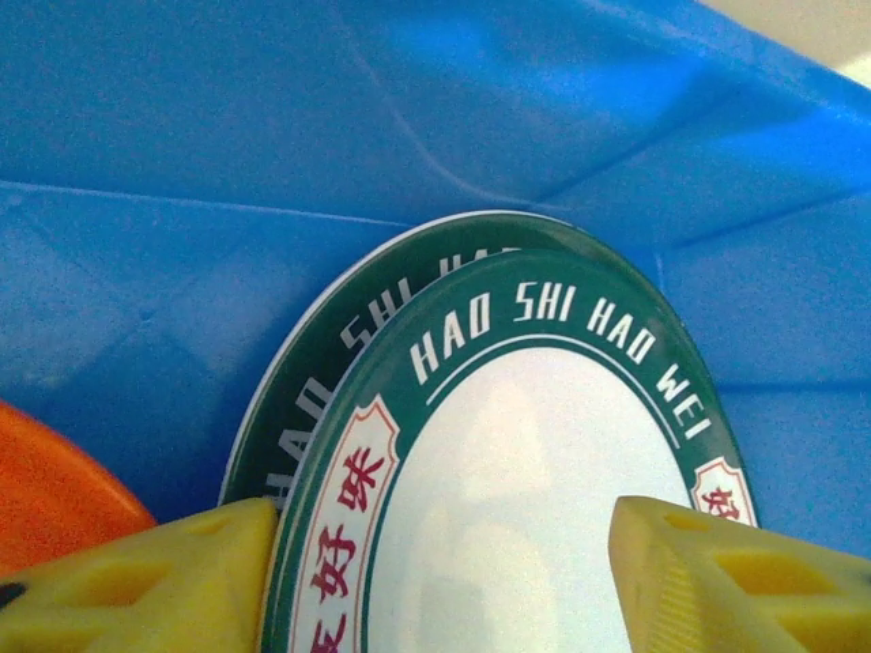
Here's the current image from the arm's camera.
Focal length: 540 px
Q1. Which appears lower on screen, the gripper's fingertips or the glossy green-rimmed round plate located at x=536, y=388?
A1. the gripper's fingertips

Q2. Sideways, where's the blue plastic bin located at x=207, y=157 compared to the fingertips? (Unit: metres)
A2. 0.050 metres to the left

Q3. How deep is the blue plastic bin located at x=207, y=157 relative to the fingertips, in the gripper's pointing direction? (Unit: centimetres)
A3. 4.8 centimetres

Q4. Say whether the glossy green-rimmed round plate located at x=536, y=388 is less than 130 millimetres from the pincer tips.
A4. yes

